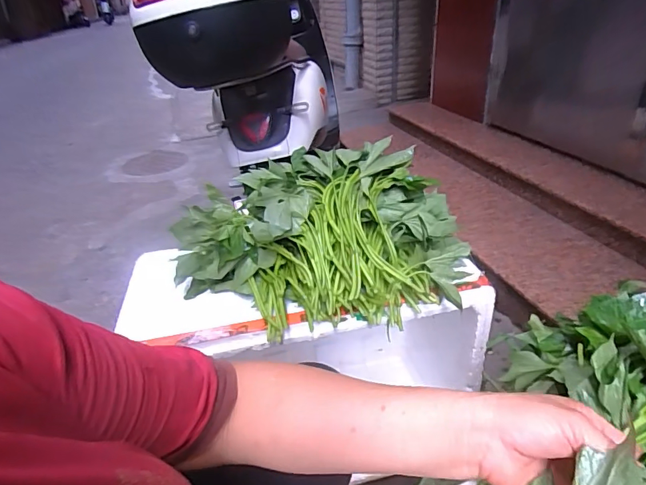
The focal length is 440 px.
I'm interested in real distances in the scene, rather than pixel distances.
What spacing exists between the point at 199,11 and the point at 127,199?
4.928ft

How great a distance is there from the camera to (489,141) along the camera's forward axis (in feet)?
6.029

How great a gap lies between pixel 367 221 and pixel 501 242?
79.3 centimetres

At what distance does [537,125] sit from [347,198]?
176.0cm

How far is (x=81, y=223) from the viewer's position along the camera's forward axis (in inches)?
77.62

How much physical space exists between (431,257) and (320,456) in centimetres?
40.4

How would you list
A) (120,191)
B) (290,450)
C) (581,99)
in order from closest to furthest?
(290,450), (581,99), (120,191)

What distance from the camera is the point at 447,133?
1973 mm

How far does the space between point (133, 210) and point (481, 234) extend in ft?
4.863

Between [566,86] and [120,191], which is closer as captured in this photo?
[566,86]

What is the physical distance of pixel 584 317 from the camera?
1.732 ft

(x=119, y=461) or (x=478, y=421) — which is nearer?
(x=119, y=461)

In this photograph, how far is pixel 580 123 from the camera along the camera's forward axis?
194.9 centimetres

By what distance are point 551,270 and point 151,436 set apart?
115.8cm

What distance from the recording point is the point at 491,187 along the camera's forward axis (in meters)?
1.670

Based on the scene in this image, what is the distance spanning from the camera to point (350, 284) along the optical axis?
626 millimetres

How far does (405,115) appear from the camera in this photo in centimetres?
218.4

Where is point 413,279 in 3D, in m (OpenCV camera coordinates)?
(0.132, 0.054, 0.647)

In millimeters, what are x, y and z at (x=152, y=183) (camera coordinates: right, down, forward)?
(-854, -293, 2212)

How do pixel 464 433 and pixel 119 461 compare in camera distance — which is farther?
pixel 464 433

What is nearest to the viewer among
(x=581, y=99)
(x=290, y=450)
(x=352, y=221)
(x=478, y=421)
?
(x=478, y=421)

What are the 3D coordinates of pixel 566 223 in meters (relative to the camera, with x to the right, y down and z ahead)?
(0.769, -0.059, 1.397)

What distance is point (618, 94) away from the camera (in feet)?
5.994
